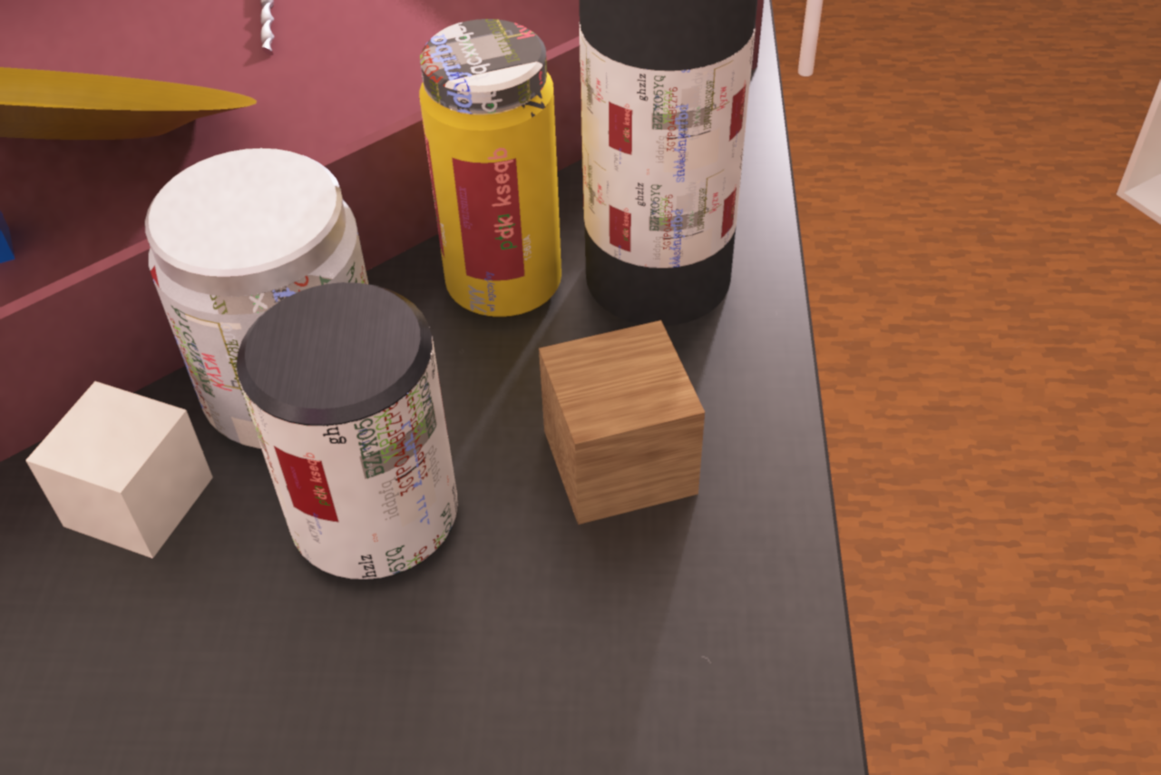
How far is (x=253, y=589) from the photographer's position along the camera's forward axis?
526mm

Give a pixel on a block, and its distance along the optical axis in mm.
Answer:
[121, 468], 511 mm

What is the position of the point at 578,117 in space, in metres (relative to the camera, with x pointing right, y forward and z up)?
(-0.001, 0.693, 0.151)

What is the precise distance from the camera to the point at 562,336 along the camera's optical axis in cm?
62.1

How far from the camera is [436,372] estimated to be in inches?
19.06

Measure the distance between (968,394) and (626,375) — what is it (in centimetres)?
139.5

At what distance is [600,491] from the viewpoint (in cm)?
53.1

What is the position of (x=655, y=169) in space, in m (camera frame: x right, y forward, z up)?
(0.033, 0.551, 0.097)

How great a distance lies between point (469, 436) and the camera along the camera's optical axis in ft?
1.900

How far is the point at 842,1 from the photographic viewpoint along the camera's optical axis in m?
2.520

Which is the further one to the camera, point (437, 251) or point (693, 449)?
point (437, 251)

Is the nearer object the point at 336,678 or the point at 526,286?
the point at 336,678

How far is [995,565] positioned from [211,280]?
134.1 cm

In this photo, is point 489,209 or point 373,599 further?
point 489,209

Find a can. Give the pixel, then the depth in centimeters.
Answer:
(352, 426), 45.0 centimeters

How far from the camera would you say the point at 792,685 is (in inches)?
19.32

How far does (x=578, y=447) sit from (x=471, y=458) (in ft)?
0.270

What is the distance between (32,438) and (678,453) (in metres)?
0.302

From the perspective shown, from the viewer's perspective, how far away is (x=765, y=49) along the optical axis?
0.786 metres
